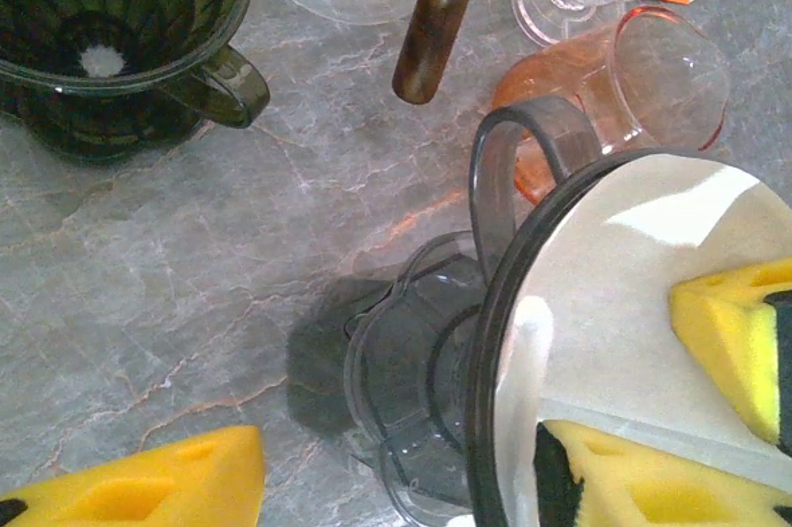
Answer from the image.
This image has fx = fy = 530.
Question: If you stood in front of the camera facing into its lens, which hand would be on the side of the white coffee filter: right or left?
a. left b. right
Answer: a.

Question: Suppose we store range-from-camera for the white coffee filter and the dark green dripper. Which gets the maximum of the two ranges, the dark green dripper or the white coffee filter?
a. the white coffee filter b. the dark green dripper
Answer: b.

Question: Is it correct to say that the dark green dripper sits farther from the camera than the white coffee filter?
a. yes b. no
Answer: a.

Question: Suppose the picture is mirrored top-to-bottom. Is the dark green dripper then to the right or left of the white coffee filter?
a. left b. right
Answer: a.

Question: Starting at the middle of the photo, does the path to the dark green dripper head towards or away from the right border?
a. away from b. towards
Answer: a.

Question: A scanner reads this picture one horizontal line at a time, beginning with the bottom line. Which of the dark green dripper or the white coffee filter does it reach first?
a. the white coffee filter b. the dark green dripper
Answer: a.

